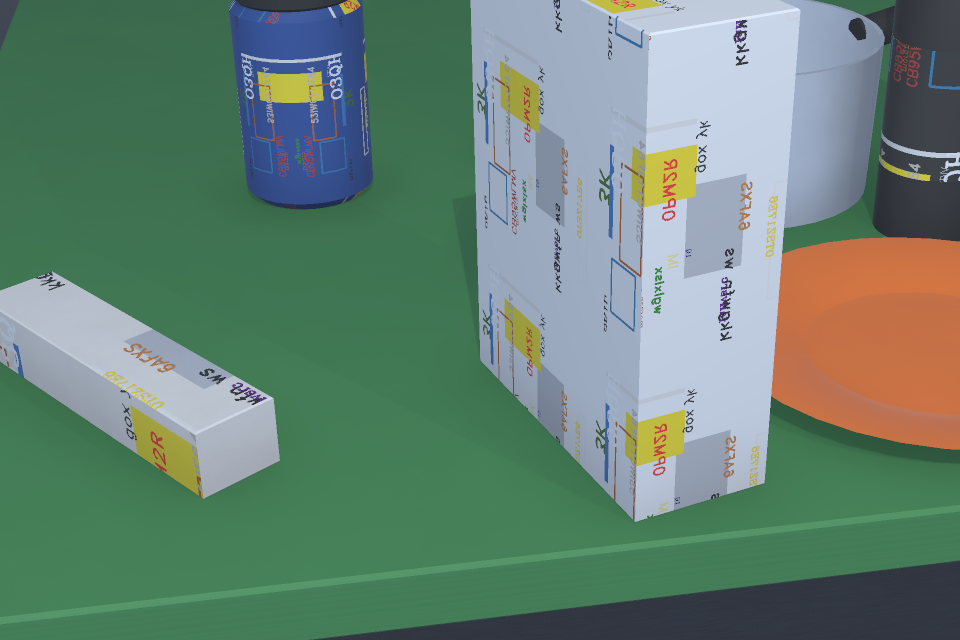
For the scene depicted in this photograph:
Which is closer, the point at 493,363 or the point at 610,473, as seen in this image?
the point at 610,473

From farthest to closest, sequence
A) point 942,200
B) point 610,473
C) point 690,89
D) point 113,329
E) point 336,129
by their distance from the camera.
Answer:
1. point 336,129
2. point 942,200
3. point 113,329
4. point 610,473
5. point 690,89

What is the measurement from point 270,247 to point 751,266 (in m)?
0.368

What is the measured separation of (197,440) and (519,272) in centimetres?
16.3

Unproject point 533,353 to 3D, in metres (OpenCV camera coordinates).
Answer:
(0.025, 0.015, 0.699)

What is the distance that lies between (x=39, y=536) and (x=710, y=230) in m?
0.307

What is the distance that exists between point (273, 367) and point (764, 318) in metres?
0.264

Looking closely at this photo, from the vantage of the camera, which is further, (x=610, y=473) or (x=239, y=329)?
(x=239, y=329)

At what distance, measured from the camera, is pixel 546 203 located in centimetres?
65.1

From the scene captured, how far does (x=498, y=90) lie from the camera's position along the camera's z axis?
0.671 metres

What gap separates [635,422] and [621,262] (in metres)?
0.068

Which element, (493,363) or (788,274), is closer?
(493,363)

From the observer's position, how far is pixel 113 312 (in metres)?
0.747

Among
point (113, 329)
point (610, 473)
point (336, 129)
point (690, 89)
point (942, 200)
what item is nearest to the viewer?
point (690, 89)

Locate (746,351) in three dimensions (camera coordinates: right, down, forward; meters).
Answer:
(0.109, 0.013, 0.624)

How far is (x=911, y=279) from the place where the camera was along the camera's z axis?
0.818 m

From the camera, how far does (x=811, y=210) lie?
35.37 inches

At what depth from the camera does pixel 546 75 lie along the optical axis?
24.55 inches

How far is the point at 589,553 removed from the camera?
0.623 m

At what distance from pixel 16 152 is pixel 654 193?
23.88 inches

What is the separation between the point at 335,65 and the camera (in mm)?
899

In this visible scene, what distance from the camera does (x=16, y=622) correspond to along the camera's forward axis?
594 millimetres

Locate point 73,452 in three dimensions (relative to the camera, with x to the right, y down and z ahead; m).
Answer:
(-0.187, 0.061, 0.698)
